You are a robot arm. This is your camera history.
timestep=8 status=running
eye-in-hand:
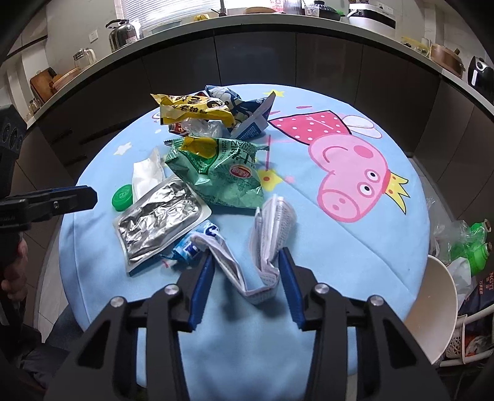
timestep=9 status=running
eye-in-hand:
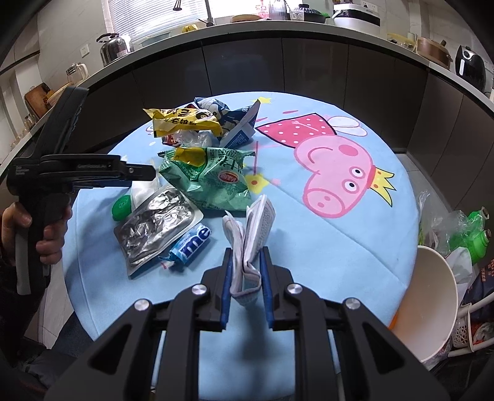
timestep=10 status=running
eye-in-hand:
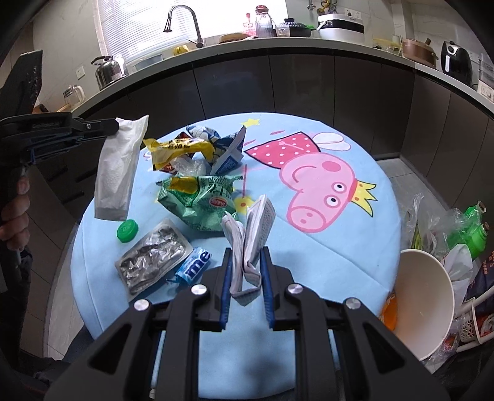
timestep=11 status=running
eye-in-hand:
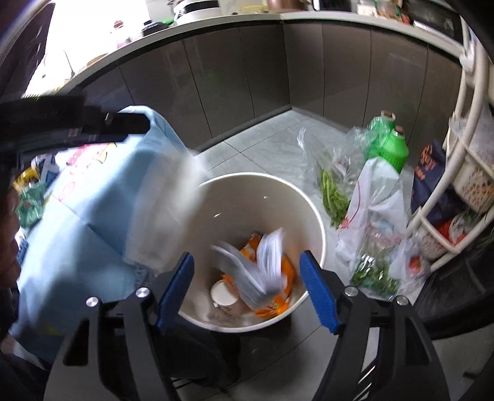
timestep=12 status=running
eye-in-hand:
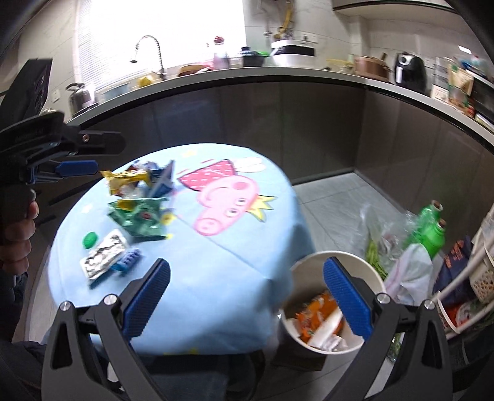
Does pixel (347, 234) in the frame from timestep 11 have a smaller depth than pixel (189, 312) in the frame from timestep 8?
nope

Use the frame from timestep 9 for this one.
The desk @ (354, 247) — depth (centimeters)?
~14.5 centimeters

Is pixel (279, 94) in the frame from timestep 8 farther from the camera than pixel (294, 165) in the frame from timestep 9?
yep

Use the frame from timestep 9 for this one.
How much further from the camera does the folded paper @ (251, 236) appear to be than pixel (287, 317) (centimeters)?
~5.4 centimeters

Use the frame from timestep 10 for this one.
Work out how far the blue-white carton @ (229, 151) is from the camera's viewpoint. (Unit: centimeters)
~26.9 centimeters

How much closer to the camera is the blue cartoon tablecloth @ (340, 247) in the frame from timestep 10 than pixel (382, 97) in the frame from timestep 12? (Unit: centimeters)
69.0 centimeters

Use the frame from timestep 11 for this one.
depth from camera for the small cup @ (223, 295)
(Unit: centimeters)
~30.6 centimeters

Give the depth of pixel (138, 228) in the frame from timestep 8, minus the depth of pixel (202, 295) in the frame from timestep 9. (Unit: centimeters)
8.4 centimeters

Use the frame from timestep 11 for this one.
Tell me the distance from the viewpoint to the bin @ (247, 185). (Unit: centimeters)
~26.4 centimeters

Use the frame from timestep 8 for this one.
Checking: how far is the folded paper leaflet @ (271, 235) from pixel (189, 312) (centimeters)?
~6.8 centimeters

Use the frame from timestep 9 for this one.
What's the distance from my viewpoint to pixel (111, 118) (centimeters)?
~73.2 centimeters

